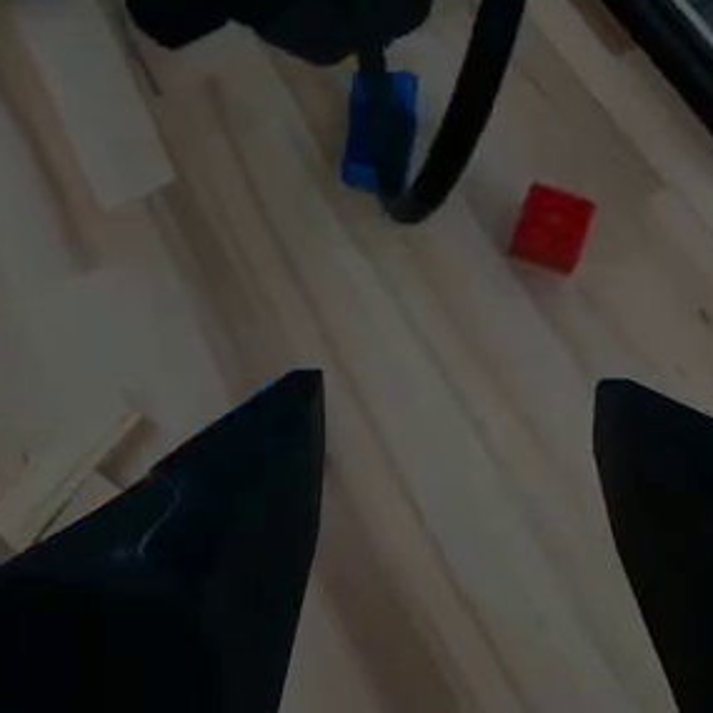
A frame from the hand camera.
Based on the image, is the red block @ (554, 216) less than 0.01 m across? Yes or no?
no

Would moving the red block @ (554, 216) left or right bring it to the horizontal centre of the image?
left

